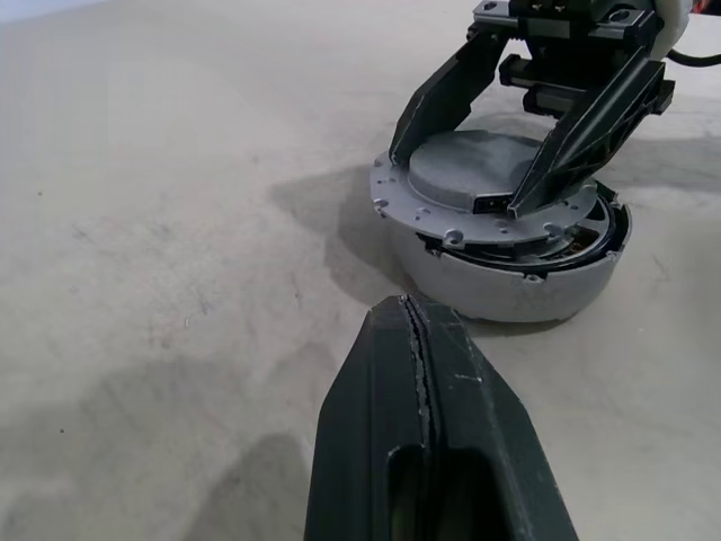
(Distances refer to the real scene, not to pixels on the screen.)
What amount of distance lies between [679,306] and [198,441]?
18.4 cm

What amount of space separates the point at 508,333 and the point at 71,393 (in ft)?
0.502

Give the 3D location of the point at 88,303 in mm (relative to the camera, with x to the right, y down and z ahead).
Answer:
(-109, 11, 176)

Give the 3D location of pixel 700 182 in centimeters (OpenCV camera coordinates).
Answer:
(19.1, -5.3, 24.4)

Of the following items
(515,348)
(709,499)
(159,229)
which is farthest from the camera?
(159,229)

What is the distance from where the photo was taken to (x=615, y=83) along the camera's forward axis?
0.155 meters

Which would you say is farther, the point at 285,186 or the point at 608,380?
the point at 285,186

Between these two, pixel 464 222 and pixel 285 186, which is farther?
pixel 285 186

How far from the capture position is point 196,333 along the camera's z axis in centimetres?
16.5

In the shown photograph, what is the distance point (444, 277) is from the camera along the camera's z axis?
0.535ft

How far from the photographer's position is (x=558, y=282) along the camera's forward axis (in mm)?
151

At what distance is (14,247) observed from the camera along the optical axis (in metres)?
0.202

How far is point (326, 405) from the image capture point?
7.0 centimetres

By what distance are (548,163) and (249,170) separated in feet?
0.528

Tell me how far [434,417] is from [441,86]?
0.572ft

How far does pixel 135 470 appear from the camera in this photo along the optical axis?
12.8 cm

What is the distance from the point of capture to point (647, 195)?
234 millimetres
